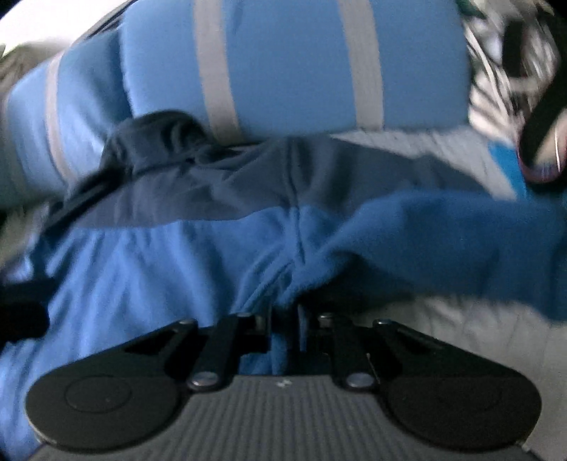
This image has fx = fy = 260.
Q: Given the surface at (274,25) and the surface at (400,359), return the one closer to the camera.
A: the surface at (400,359)
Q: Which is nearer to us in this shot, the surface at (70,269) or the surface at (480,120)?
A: the surface at (70,269)
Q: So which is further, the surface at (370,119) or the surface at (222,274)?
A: the surface at (370,119)
